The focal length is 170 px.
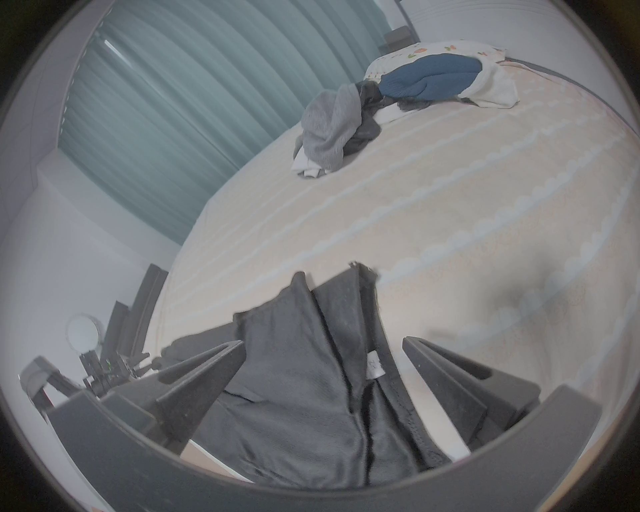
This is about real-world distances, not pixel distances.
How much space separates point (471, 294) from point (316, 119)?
15.45 inches

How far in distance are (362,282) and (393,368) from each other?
0.08 m

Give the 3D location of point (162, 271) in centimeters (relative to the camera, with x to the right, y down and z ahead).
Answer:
(-210.5, 20.4, 181.5)

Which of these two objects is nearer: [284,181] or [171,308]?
[284,181]

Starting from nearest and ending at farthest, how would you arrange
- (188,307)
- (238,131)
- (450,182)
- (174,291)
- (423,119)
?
(450,182) < (423,119) < (188,307) < (174,291) < (238,131)

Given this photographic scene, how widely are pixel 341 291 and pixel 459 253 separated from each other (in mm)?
118

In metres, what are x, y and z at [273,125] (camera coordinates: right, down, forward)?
(-0.371, -1.057, 1.170)

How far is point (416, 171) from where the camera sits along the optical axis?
20.1cm

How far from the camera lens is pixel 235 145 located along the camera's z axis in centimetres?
126.4

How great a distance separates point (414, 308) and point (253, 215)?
0.42 m

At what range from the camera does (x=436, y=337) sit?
0.359ft

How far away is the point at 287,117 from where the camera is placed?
3.707 ft

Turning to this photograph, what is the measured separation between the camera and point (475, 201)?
0.14 m

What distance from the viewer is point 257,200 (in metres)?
0.48

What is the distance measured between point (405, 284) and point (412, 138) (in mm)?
258

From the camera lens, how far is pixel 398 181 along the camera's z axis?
0.690 feet

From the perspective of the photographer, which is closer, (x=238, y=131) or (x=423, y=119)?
(x=423, y=119)

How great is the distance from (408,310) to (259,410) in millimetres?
180

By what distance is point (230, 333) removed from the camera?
0.24m

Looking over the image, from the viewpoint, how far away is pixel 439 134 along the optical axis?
0.21 meters

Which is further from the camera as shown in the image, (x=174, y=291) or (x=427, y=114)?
(x=174, y=291)

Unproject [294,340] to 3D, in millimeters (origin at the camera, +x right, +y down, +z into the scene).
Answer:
(-28, 93, 178)

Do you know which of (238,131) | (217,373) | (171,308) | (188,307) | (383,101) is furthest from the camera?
(238,131)
